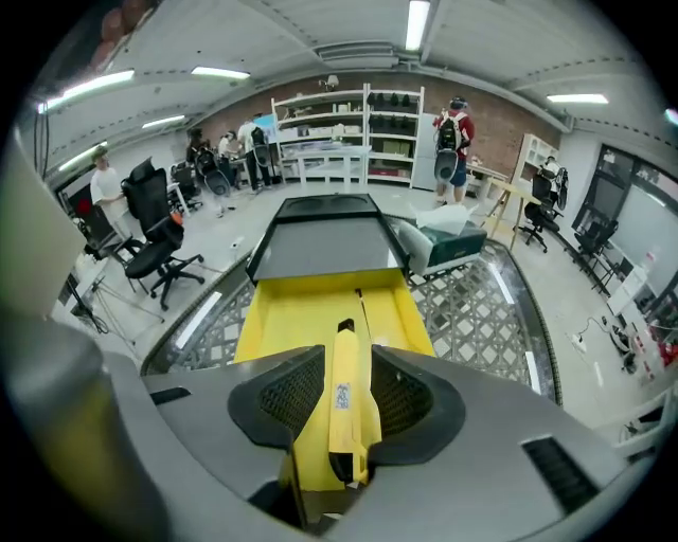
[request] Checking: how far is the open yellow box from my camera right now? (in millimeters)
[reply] 209
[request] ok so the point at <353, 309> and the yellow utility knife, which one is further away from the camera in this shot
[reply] point at <353, 309>
